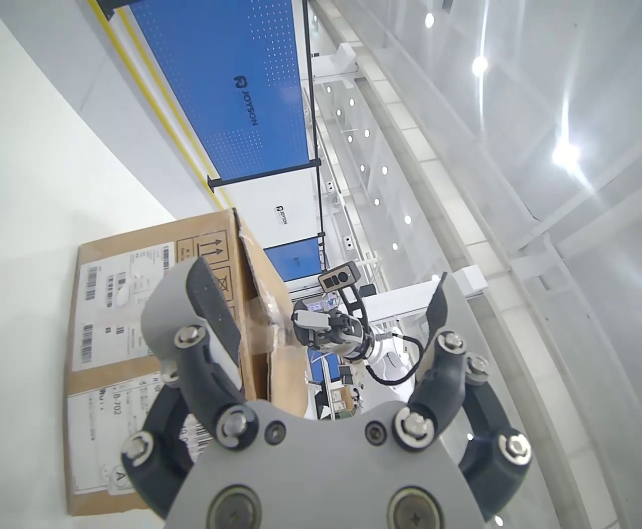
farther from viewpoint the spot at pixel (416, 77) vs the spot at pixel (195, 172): The spot at pixel (416, 77).
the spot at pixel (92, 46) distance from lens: 1.03 metres.
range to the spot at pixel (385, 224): 9.77 metres.
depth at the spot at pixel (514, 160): 5.85 metres.
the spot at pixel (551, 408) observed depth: 5.53 metres.
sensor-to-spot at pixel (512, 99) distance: 5.25 metres.
